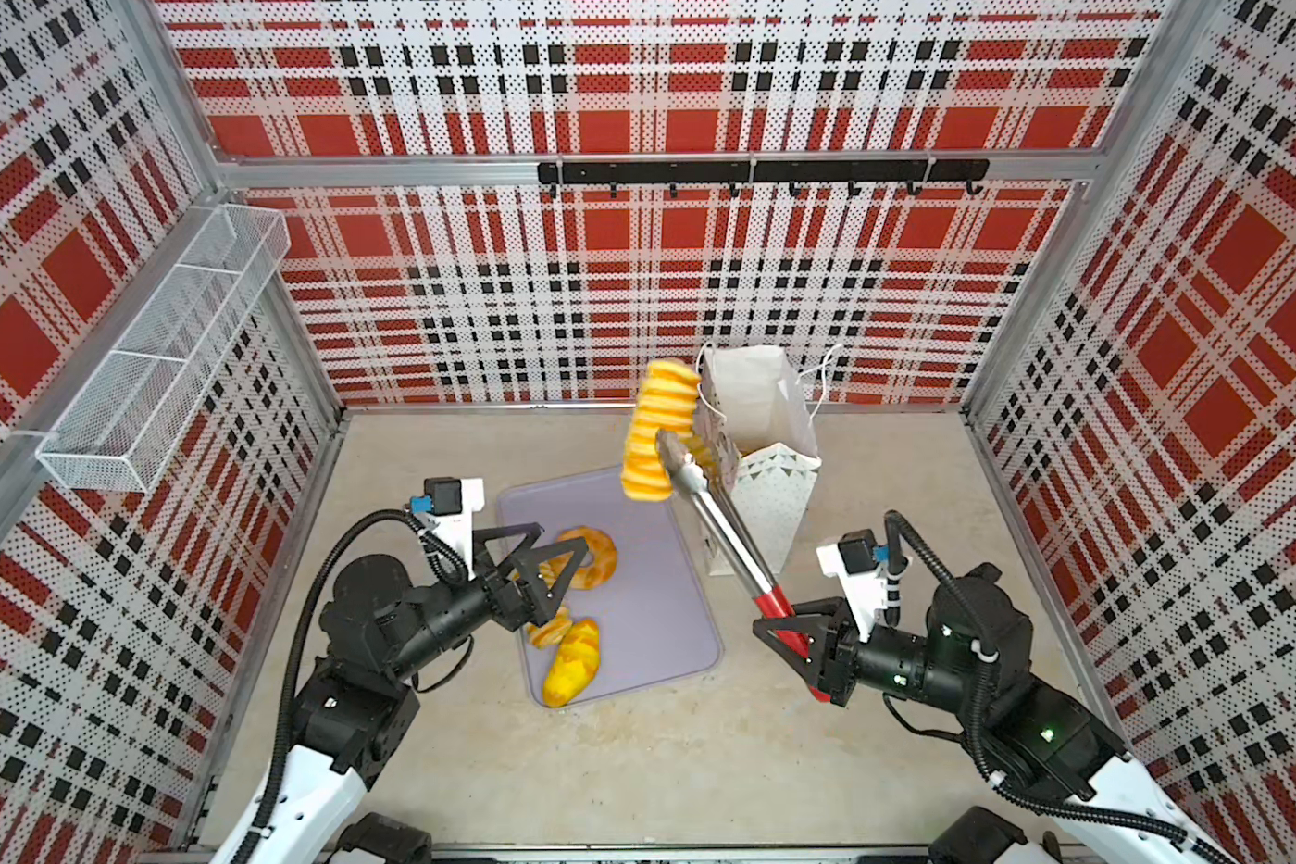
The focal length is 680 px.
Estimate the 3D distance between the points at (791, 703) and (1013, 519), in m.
0.546
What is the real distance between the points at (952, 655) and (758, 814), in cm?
39.3
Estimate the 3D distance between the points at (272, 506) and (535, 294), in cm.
54.3
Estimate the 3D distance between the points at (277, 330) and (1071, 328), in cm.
122.4
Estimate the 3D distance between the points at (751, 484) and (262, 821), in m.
0.613
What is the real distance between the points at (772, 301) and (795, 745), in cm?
68.4
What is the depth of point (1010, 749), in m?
0.515
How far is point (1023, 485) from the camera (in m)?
1.139
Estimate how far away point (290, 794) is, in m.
0.484
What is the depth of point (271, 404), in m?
1.085
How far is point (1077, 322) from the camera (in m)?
1.004
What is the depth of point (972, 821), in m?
0.680
